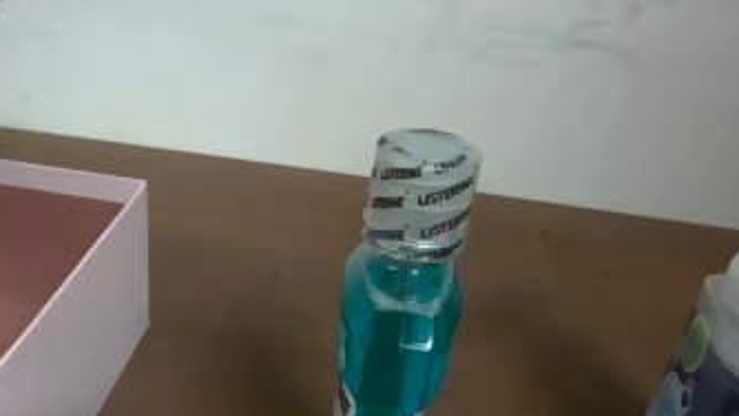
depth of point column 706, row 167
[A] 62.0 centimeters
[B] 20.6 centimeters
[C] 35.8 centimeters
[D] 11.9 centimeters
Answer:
A
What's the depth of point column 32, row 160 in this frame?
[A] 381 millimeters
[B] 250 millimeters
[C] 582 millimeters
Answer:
C
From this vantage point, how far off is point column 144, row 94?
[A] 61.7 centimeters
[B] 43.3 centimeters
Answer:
A
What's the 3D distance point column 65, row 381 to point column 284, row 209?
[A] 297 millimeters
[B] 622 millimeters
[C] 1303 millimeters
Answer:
A
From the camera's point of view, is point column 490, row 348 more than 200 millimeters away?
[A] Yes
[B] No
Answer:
A
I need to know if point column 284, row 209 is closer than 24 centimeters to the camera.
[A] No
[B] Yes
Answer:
A
